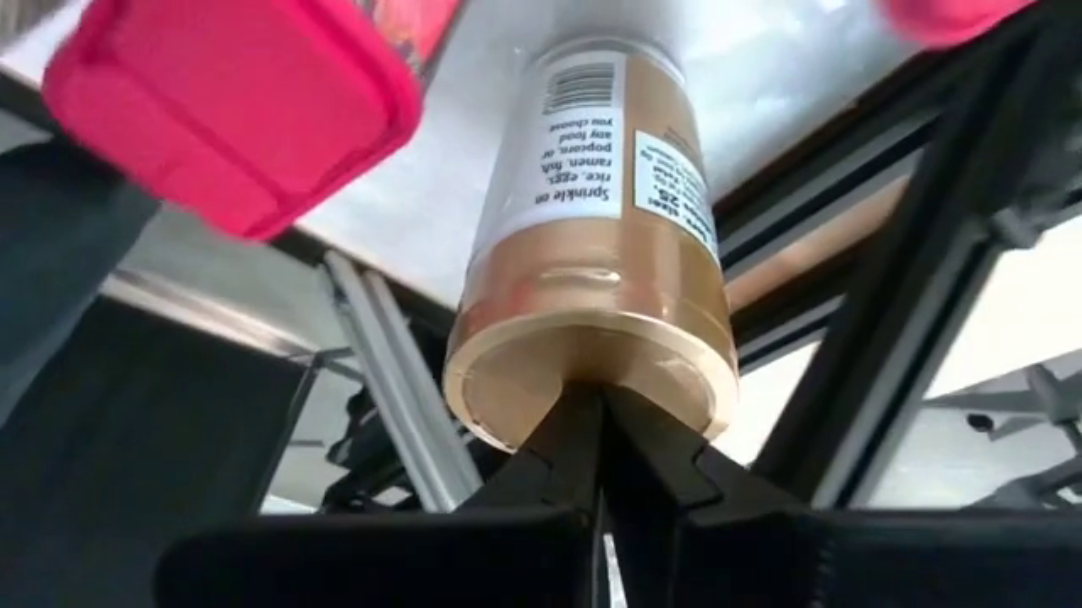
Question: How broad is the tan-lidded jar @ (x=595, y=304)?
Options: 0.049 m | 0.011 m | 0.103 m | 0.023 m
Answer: 0.049 m

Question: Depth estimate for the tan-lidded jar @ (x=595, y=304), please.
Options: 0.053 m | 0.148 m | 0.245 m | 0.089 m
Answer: 0.089 m

